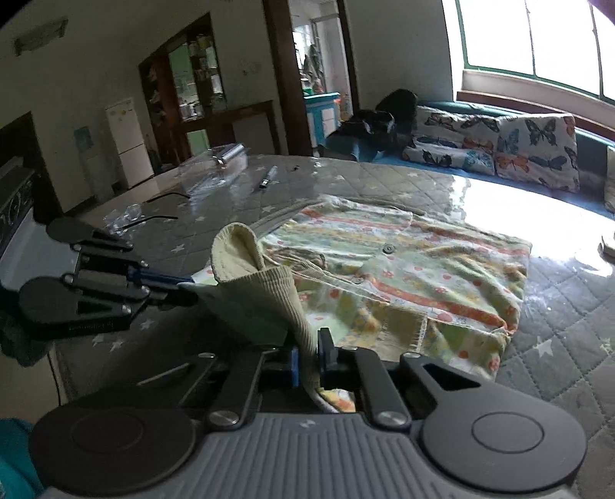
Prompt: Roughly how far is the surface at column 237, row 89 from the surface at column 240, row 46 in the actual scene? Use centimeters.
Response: 52.6

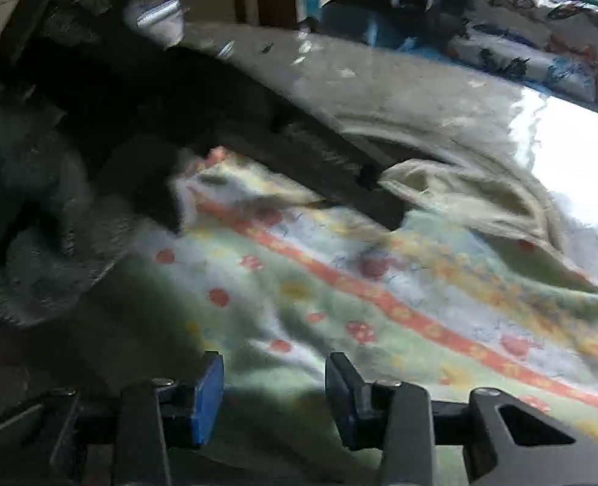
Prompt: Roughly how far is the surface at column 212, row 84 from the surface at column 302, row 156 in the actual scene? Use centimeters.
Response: 3.7

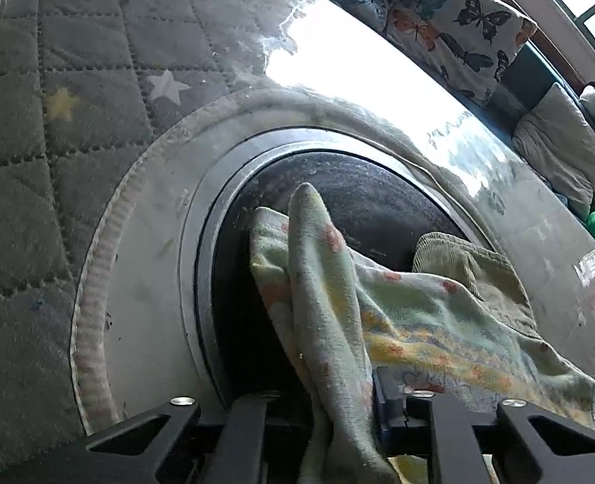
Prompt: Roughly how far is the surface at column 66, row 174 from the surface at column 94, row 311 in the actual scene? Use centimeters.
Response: 6.0

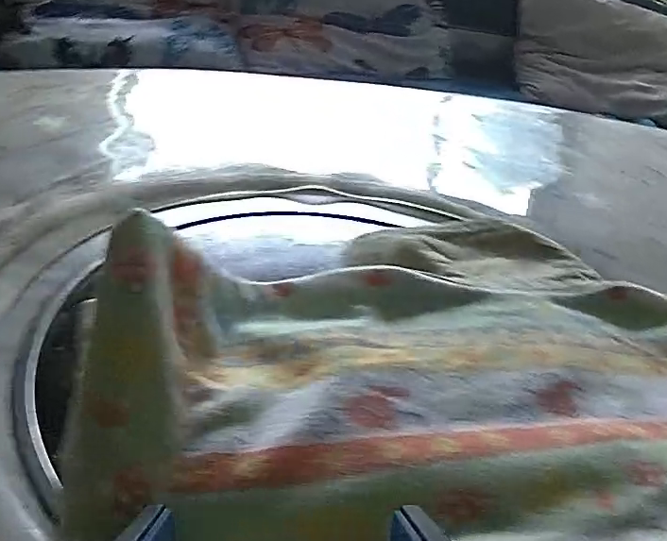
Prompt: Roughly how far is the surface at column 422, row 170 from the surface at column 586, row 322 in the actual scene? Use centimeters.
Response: 17.7

